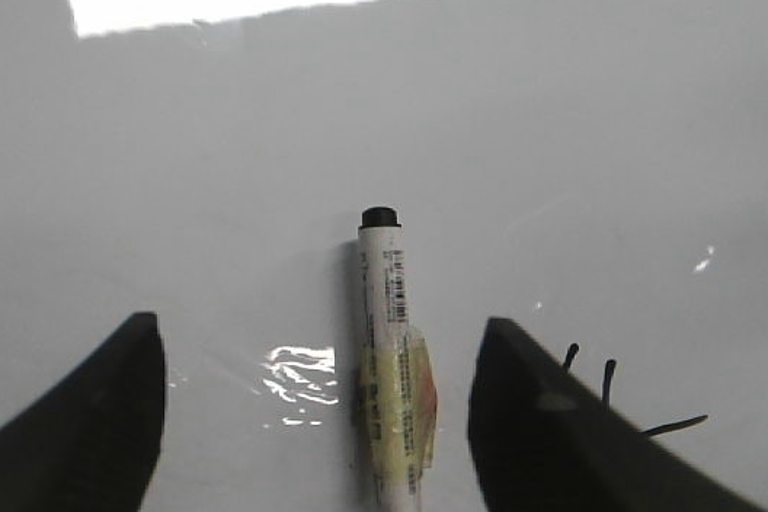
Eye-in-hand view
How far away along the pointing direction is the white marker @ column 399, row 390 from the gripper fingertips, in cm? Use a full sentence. Measured along the approach axis, the fingertips are short of the white marker @ column 399, row 390 by 11.0 centimeters.
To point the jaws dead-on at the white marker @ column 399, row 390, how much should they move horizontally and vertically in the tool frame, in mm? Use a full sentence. To center the white marker @ column 399, row 390 on the tool axis, the gripper moves 28 millimeters to the right and 91 millimeters down.
